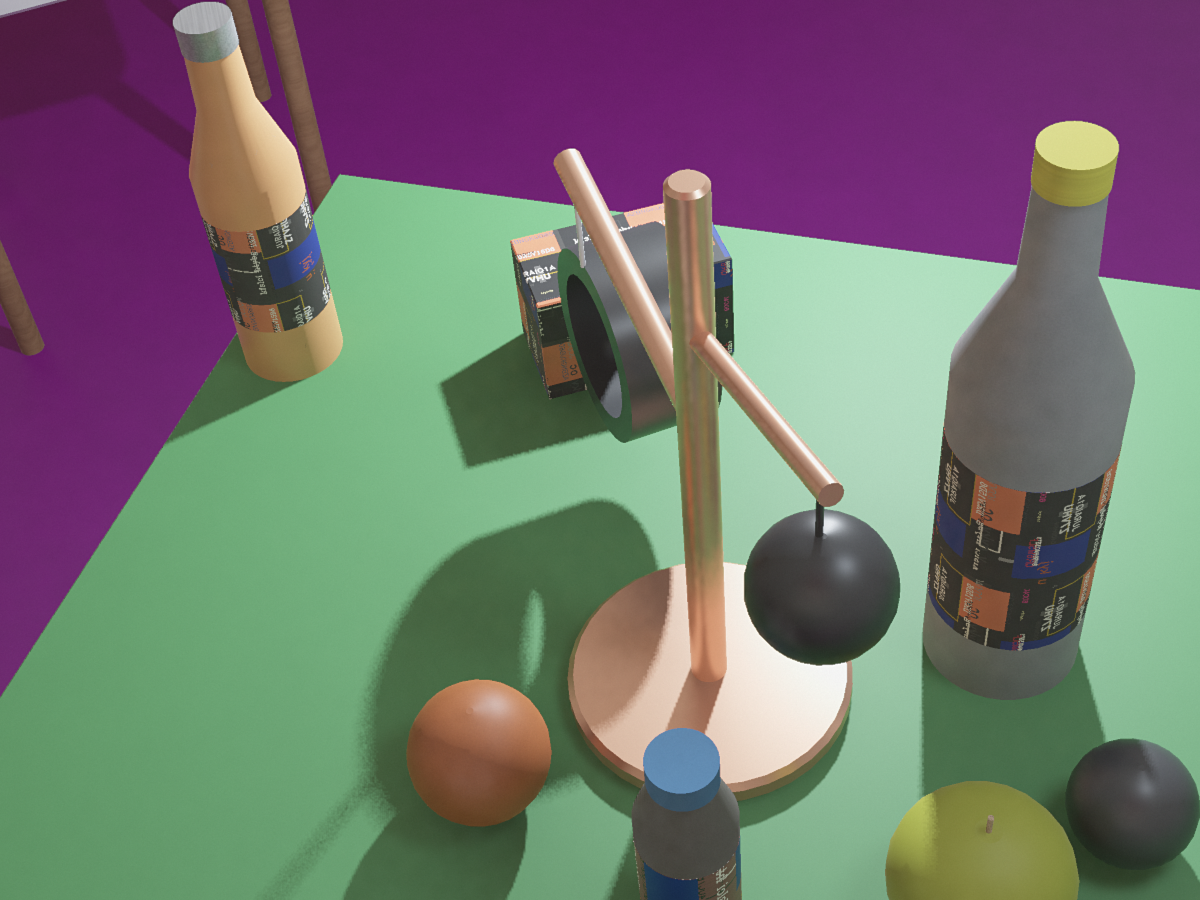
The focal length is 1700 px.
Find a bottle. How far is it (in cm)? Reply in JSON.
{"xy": [255, 208], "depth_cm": 92.4}
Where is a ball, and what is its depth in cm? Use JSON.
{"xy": [821, 588], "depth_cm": 59.0}
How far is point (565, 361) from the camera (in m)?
0.972
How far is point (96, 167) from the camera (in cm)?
227.9
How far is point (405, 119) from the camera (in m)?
2.303
